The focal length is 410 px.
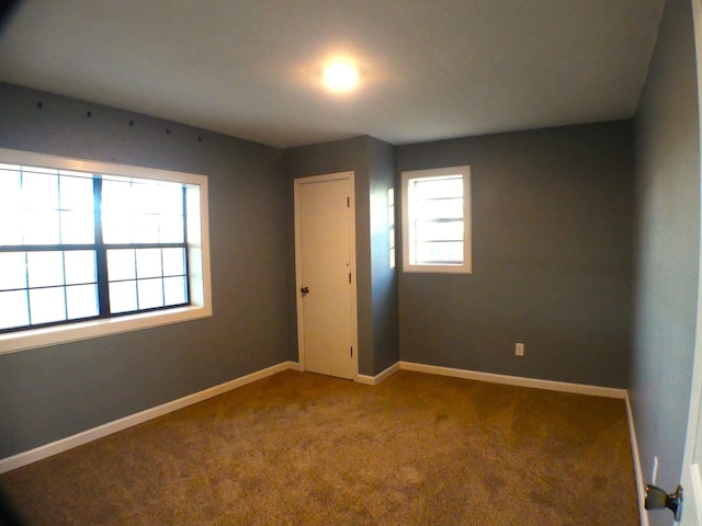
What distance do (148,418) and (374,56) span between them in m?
3.11

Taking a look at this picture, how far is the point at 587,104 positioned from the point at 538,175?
0.81 meters

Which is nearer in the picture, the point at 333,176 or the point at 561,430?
the point at 561,430

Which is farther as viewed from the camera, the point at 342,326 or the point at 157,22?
the point at 342,326

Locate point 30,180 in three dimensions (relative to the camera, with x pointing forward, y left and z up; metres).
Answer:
(2.76, 2.17, 0.56)

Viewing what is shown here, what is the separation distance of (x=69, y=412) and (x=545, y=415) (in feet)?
11.5

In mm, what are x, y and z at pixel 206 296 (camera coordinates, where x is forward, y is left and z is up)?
(3695, 1310, -304)

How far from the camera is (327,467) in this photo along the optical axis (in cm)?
254

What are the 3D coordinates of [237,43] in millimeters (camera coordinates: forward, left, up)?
(2070, 578, 1119)

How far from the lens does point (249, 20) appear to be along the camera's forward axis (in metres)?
1.86

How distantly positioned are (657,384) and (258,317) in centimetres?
335

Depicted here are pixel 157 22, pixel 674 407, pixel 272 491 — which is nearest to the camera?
pixel 674 407

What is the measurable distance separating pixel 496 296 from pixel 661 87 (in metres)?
2.40

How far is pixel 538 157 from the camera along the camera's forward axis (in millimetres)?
3766

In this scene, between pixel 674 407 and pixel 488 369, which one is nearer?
pixel 674 407

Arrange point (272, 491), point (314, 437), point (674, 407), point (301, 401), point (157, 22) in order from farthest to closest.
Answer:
1. point (301, 401)
2. point (314, 437)
3. point (272, 491)
4. point (157, 22)
5. point (674, 407)

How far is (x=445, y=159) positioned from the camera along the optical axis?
13.7ft

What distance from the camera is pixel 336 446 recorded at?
2801mm

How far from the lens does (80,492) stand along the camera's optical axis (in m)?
2.30

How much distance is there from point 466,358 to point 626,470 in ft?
5.91

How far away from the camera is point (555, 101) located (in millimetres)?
2990

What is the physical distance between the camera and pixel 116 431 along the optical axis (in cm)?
305

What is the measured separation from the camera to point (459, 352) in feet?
13.8
